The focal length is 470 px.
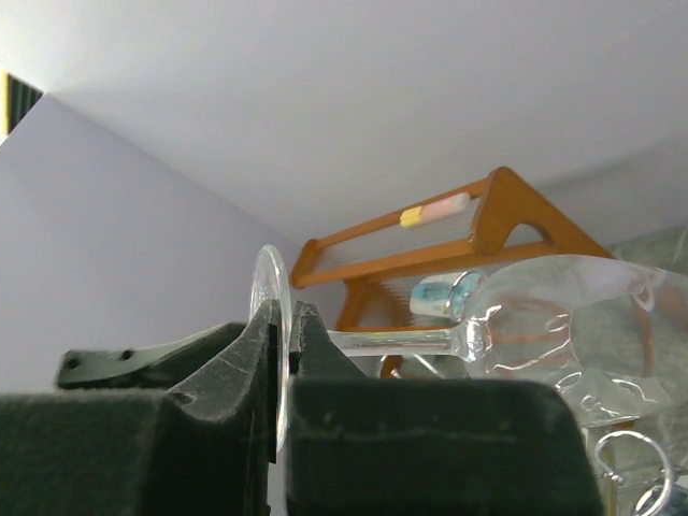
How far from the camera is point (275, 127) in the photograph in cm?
77.0

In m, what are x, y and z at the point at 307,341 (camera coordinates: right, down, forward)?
(-0.008, 0.019, 0.105)

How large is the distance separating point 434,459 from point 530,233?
676 mm

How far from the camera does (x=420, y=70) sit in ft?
1.965

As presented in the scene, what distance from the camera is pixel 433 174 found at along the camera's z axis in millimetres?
750

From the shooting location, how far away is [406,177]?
2.544ft

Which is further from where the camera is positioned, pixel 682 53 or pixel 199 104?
pixel 199 104

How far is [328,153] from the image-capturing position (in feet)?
2.569

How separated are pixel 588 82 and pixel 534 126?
0.085 metres

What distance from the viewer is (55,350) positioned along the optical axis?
0.758 m

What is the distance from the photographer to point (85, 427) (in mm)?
31

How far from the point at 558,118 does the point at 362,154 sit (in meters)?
0.288

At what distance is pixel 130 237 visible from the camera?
875 mm

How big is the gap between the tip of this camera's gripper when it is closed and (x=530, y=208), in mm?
458

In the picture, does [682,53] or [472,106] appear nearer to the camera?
[682,53]

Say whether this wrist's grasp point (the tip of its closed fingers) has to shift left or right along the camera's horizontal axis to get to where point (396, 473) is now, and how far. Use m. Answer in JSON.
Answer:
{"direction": "right", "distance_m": 0.020}

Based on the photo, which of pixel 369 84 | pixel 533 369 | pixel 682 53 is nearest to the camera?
pixel 533 369

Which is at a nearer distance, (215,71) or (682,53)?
(682,53)

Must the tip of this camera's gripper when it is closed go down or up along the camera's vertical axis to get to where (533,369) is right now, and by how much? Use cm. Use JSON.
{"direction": "down", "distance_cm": 2.1}

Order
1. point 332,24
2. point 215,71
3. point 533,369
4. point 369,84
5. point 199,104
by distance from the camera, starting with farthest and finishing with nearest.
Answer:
point 199,104 → point 215,71 → point 369,84 → point 332,24 → point 533,369

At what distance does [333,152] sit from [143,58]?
0.341 meters

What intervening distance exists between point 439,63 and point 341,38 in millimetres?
128

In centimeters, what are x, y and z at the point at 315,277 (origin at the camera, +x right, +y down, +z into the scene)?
(-5.3, 3.5, 83.4)

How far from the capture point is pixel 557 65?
53.7 centimetres

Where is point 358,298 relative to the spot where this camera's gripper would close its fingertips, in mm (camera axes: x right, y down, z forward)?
(44, 64, 809)

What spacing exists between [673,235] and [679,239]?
0.011 meters

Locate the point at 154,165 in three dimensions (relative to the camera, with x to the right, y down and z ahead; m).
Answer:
(-0.394, -0.193, 0.937)
